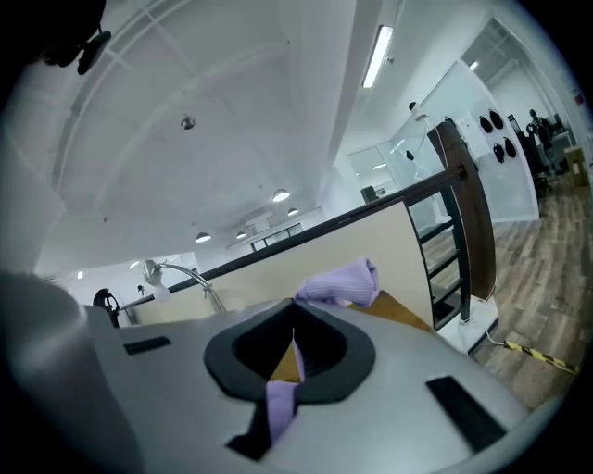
Of pixel (362, 234) and pixel (316, 138), the one with the larger depth is pixel (316, 138).
Pixel (317, 171) lies at roughly 350 centimeters from the camera.
In camera coordinates, pixel (214, 188) has a depth of 374 centimeters.
Of pixel (387, 113) and pixel (344, 249), the lower depth value goes to pixel (344, 249).
Pixel (270, 288) sits 44 centimeters from the camera.
A string stretched from pixel (270, 288) to pixel (316, 138) would measure 275 centimeters.
Measured point to point, pixel (317, 171) and pixel (387, 113) are 225 centimeters apart.
